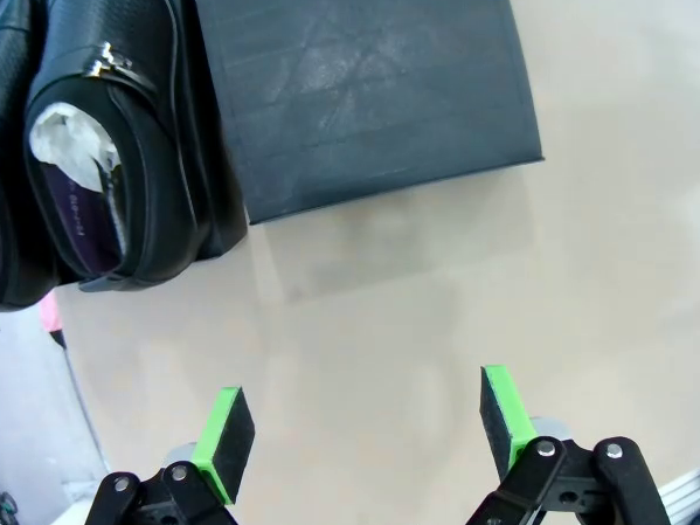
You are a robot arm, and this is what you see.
(1) Depth check: which is nearer the camera, the spot at x=89, y=4 or the spot at x=76, y=301?
Solution: The spot at x=89, y=4.
(2) What's the as-the-crow-flies distance from the spot at x=89, y=4 to the stand seen at x=357, y=85?
Solution: ~7.3 inches.
(3) So how far away from us is the stand seen at x=357, y=85 in this picture?
Solution: ~10.4 inches.
(4) Tell me how far it is between the spot at x=260, y=299 and the spot at x=371, y=406.
Solution: ~5.2 inches.
(5) Which object lies further away from the lens, the spot at x=686, y=214 or the spot at x=192, y=241?
Solution: The spot at x=686, y=214.
(6) Does the camera see the spot at x=66, y=244 at a greater distance than the spot at x=371, y=406? Answer yes or no.
Solution: No.
